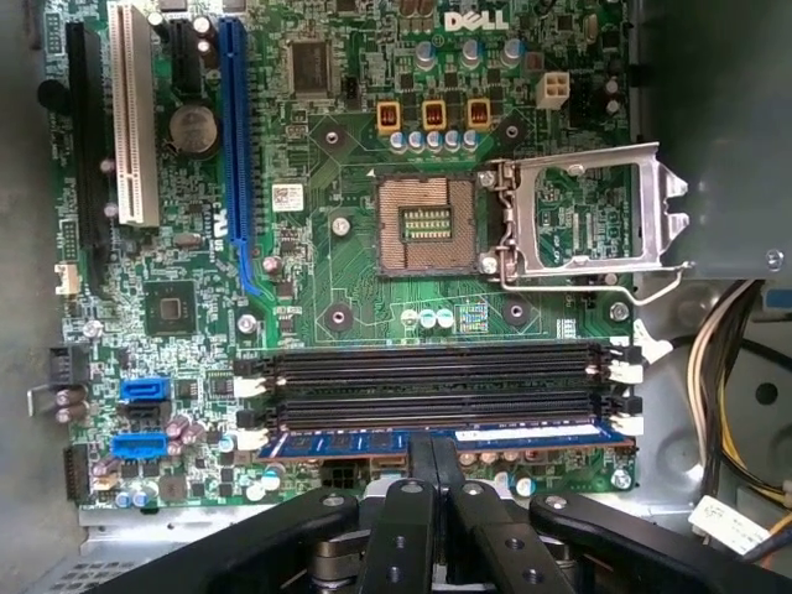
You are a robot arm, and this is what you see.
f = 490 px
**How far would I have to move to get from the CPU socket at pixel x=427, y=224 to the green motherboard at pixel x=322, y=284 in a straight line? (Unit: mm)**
51 mm.

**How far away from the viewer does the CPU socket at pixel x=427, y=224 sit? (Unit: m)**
0.205 m.

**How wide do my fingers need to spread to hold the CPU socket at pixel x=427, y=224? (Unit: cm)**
3.9 cm.

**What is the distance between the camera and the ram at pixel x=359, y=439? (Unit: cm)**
19.1 cm.

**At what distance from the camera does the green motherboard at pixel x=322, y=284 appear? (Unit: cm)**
20.7 cm.

